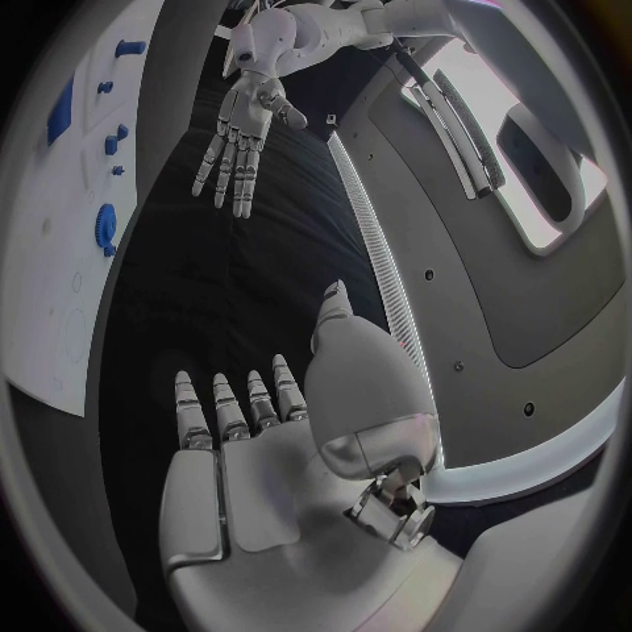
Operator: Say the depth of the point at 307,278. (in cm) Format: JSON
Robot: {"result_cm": 102.4}
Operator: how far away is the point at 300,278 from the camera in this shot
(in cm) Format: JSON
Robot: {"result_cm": 99.2}
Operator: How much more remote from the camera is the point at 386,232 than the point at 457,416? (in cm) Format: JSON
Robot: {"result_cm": 58.2}
